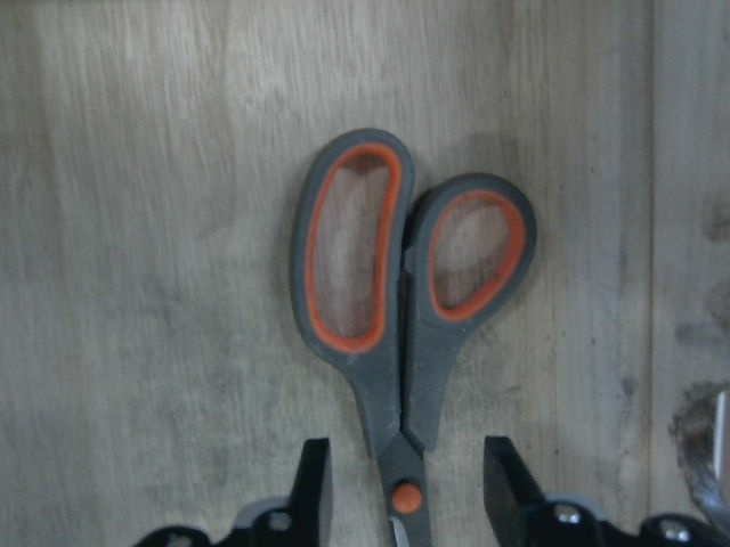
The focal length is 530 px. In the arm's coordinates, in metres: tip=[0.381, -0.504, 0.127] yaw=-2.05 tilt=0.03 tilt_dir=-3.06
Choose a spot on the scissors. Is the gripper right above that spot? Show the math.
Scissors: pixel (387, 382)
Spot straight below the gripper: (402, 442)
Offset right in the image ≈ -0.005 m
Offset up in the image ≈ 0.022 m
Image right, in the arm's axes = (cos(yaw), sin(yaw)) = (cos(-2.05), sin(-2.05)) = (-0.461, -0.887)
Image up, in the arm's axes = (-sin(yaw), cos(yaw)) = (0.887, -0.461)
Move = offset right * image right + offset up * image up = -0.005 * (-0.461, -0.887) + 0.022 * (0.887, -0.461) = (0.022, -0.006) m
Target = tip + move = (0.381, -0.504) + (0.022, -0.006) = (0.403, -0.510) m
Length of the move = sqrt(0.022^2 + (-0.006)^2) = 0.023 m
Lined up (within 0.02 m)? 0.023 >= 0.02, so no
